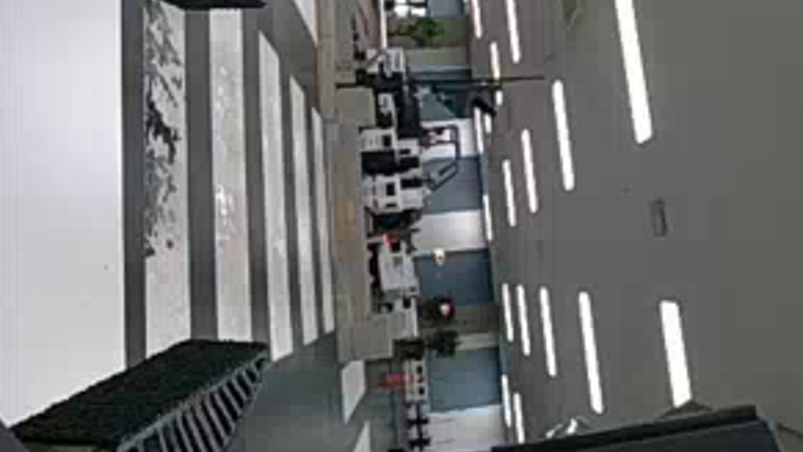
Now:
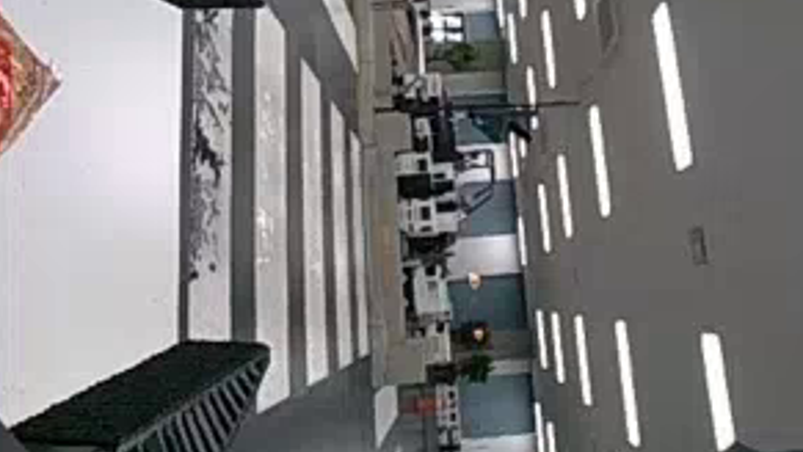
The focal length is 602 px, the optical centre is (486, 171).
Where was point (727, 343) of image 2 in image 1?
[685, 311]
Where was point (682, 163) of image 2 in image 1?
[643, 136]
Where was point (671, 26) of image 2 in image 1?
[633, 3]
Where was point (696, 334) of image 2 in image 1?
[656, 304]
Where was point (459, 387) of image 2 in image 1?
[427, 362]
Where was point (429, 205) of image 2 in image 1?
[393, 181]
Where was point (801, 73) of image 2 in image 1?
[756, 46]
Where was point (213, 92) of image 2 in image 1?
[166, 65]
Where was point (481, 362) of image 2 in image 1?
[448, 337]
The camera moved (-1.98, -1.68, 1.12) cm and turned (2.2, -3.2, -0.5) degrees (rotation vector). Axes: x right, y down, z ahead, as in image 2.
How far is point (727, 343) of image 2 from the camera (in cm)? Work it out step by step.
In image 1: (685, 311)
Lens distortion: small
Corrected for the turn = (685, 311) rotated by (-2.2, 3.2, 0.5) degrees = (724, 341)
Parallax in x = 724 - 727 = -3 px, too small to triangulate
Estimated depth ≈ 382.8 cm
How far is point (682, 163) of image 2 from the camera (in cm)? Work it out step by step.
In image 1: (643, 136)
Lens distortion: small
Corrected for the turn = (643, 136) rotated by (-2.2, 3.2, 0.5) degrees = (679, 160)
Parallax in x = 679 - 682 = -3 px, too small to triangulate
Estimated depth ≈ 432.5 cm
